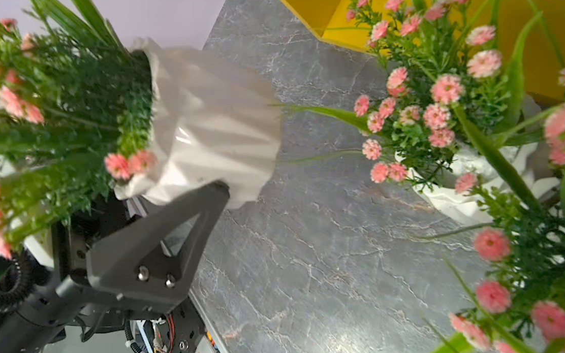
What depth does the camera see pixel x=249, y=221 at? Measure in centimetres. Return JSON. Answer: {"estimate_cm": 44.2}
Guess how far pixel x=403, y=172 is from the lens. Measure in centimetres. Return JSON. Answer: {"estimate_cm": 18.0}
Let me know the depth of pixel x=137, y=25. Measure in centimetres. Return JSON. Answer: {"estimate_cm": 59.4}
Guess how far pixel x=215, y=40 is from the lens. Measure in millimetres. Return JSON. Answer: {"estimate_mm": 600}
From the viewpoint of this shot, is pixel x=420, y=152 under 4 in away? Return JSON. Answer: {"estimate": false}
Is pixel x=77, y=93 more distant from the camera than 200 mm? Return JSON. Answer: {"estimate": false}
